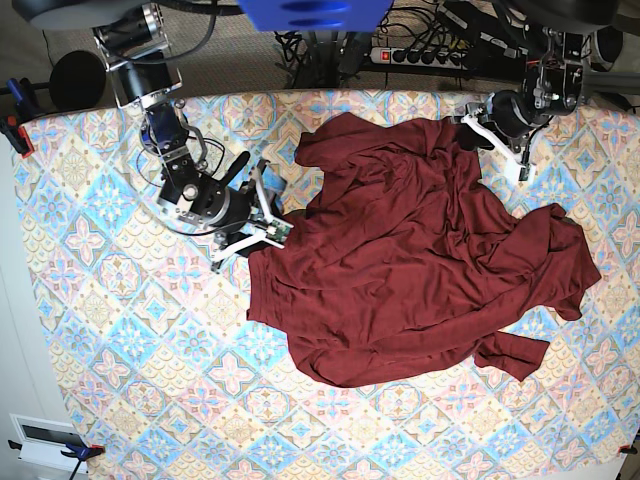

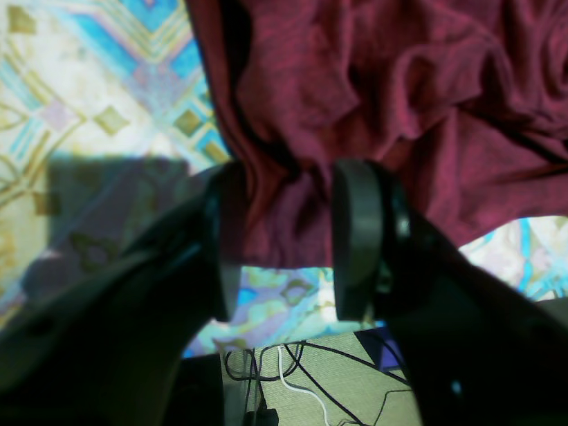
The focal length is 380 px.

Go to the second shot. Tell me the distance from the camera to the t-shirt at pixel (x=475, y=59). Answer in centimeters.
12.6 cm
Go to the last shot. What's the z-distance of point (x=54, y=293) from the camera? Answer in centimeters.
12.5 cm
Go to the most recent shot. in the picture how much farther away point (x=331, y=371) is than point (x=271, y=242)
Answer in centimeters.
94.6 cm
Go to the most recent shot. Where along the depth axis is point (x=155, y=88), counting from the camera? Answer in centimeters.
11.9 cm
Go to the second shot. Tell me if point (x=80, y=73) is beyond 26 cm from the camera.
no
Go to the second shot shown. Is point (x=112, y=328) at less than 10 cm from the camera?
yes
